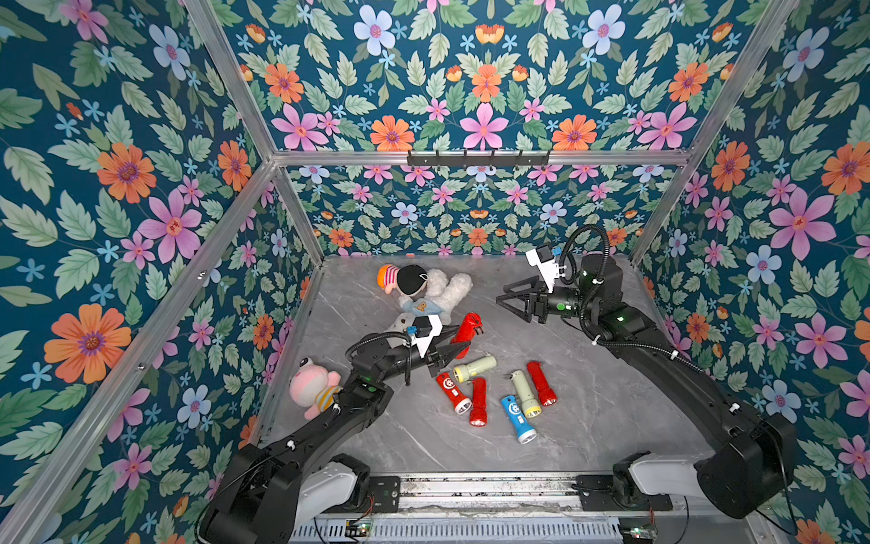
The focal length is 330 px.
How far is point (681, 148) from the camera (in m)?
0.94
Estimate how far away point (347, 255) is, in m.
1.26
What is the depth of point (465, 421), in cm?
86.0
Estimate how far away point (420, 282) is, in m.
1.06
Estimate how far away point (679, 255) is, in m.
1.04
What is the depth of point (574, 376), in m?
0.94
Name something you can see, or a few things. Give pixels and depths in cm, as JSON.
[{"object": "red flashlight white logo", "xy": [462, 405], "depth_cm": 84.4}, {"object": "black hook rail", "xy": [436, 161], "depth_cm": 93.5}, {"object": "blue flashlight", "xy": [526, 434], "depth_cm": 79.6}]
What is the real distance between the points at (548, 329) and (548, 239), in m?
0.35
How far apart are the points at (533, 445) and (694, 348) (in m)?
0.57
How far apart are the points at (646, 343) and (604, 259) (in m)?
0.15
